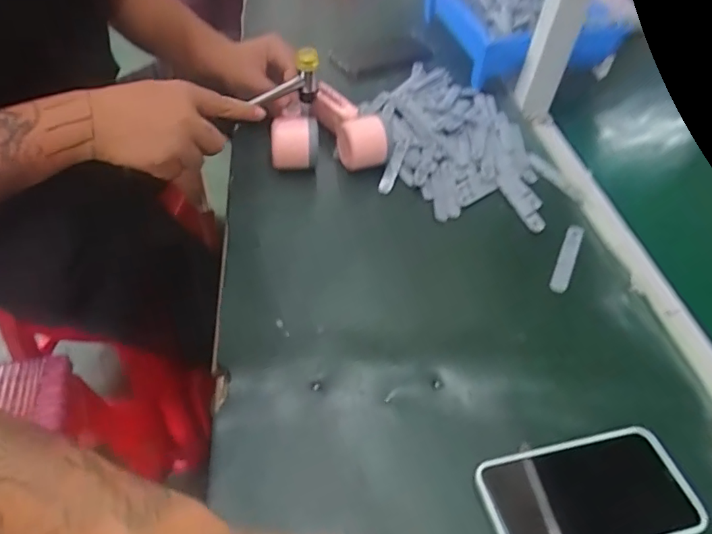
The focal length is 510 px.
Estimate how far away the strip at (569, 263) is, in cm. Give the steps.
Edge pixels: (577, 225), (555, 293)
Actual size ≈ 7.4 cm
Apparent size = √((577 − 555)² + (293 − 225)²) = 71 px
Distance from the camera = focal length × actual size ÷ apparent size = 510 × 7.4 ÷ 71 = 53.2 cm
